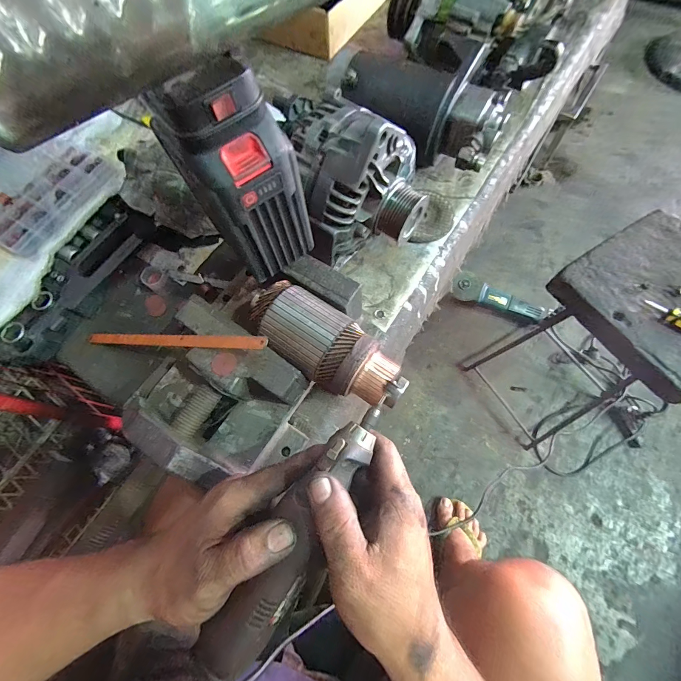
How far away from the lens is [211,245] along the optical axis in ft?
1.615

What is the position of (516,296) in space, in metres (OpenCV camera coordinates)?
(0.544, -0.134, 1.030)

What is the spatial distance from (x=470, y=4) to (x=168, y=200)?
1.633 ft

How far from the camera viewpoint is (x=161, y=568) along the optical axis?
221mm

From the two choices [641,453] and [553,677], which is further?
[641,453]

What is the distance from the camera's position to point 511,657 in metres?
0.283

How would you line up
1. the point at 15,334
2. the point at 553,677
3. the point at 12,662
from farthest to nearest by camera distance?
the point at 15,334 > the point at 553,677 > the point at 12,662

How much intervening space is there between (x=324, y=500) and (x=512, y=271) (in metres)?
1.086

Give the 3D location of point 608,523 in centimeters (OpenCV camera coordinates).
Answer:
(66.9, 45.8, 83.3)

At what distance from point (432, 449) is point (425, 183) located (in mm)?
678

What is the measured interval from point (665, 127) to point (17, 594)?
207.7 cm

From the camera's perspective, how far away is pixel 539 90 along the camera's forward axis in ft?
1.881

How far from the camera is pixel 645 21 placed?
1.499 metres

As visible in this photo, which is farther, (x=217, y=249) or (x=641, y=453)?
(x=641, y=453)

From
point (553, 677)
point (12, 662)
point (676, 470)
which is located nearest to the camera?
point (12, 662)

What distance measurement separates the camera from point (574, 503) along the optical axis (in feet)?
2.774

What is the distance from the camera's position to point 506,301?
0.997 m

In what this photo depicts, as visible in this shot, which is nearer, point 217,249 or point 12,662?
point 12,662

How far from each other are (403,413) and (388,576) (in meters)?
0.767

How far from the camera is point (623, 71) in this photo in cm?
141.1

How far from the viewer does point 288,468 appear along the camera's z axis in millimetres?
255

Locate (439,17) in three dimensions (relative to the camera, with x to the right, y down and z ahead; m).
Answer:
(0.144, -0.470, 0.485)

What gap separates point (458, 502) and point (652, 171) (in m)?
1.420
